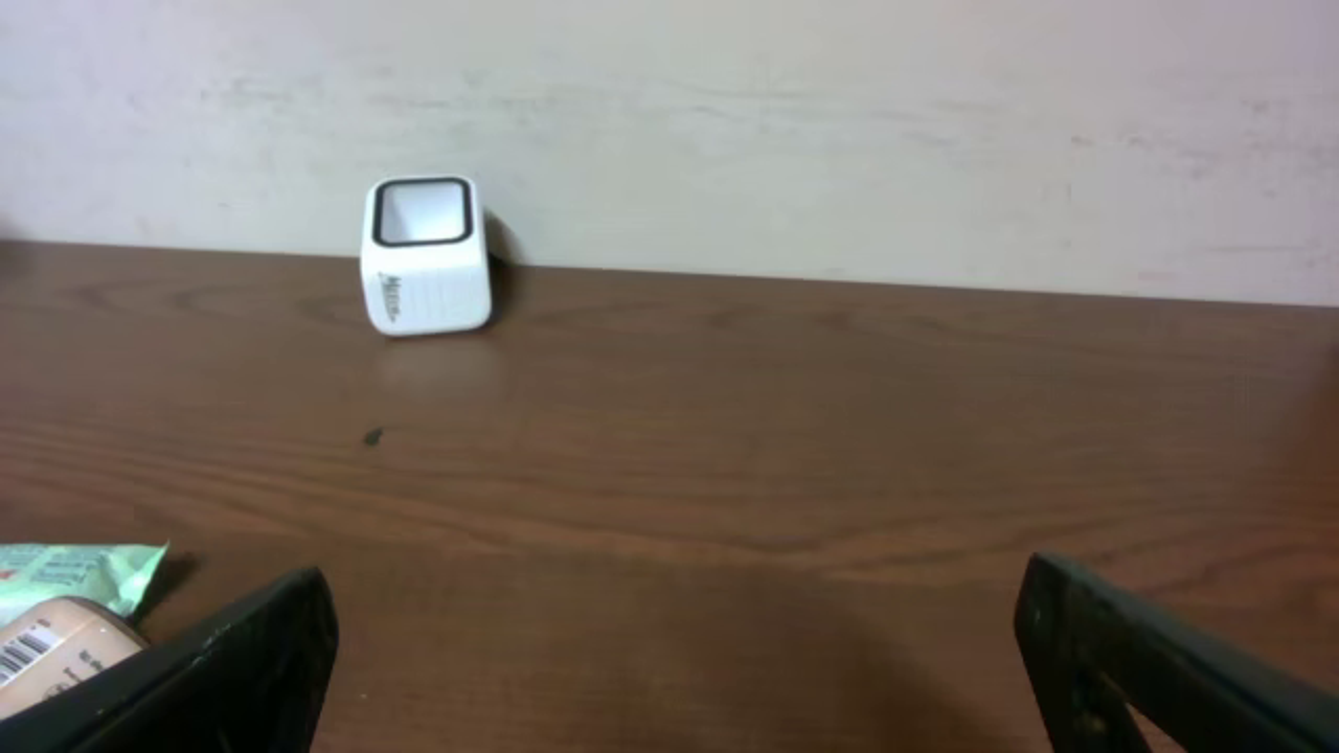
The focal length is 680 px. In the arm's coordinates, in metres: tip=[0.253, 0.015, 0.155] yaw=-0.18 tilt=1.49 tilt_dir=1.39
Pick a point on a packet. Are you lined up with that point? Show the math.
Packet: pixel (99, 574)
Spot straight below the gripper: below the image
Error right in the image ≈ -0.230 m
Error up in the image ≈ 0.132 m
Image right, in the arm's axes = (cos(yaw), sin(yaw)) = (cos(-0.18), sin(-0.18)) = (0.984, -0.179)
Image up, in the arm's axes = (-sin(yaw), cos(yaw)) = (0.179, 0.984)
Move = error right × image right + error up × image up = -0.230 × (0.984, -0.179) + 0.132 × (0.179, 0.984) = (-0.203, 0.171) m
Target = tip + move = (0.253, 0.015) + (-0.203, 0.171) = (0.050, 0.186) m
Length of the move = √((-0.203)² + 0.171²) = 0.265 m
Lined up (within 0.02 m)? 0.265 ≥ 0.02, so no
